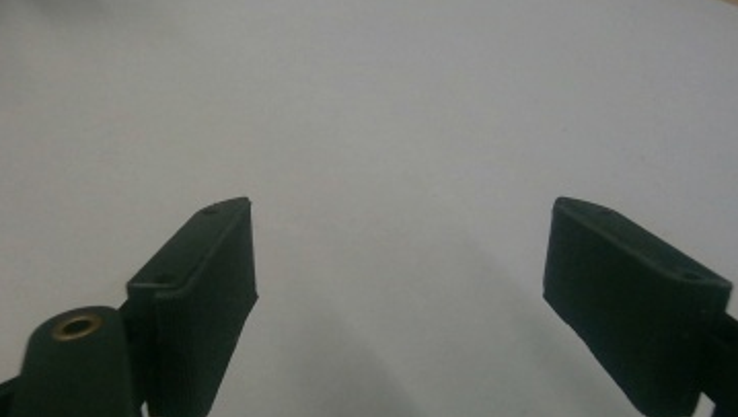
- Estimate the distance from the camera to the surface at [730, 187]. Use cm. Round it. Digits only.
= 21
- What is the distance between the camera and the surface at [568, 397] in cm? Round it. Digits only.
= 14
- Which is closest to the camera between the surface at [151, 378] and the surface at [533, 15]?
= surface at [151, 378]
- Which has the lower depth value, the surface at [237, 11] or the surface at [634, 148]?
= surface at [634, 148]
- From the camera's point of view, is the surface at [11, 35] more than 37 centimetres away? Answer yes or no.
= no
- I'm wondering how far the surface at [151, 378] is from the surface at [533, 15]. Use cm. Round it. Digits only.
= 33
